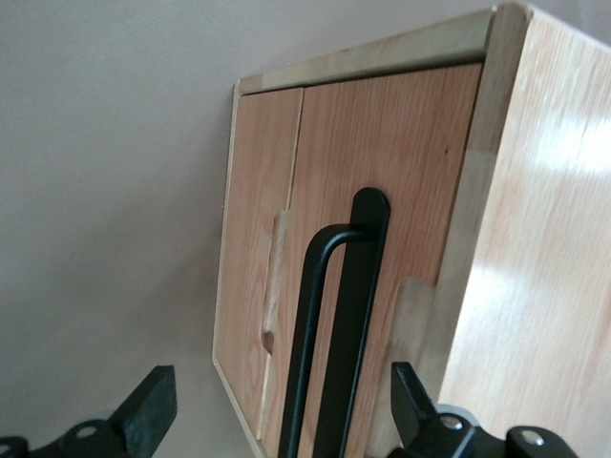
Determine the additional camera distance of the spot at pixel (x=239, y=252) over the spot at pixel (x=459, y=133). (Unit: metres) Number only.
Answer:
0.229
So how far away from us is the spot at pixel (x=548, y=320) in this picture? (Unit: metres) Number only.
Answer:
0.177
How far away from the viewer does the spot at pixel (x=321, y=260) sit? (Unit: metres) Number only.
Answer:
0.180
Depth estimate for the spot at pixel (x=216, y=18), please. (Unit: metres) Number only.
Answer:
0.363
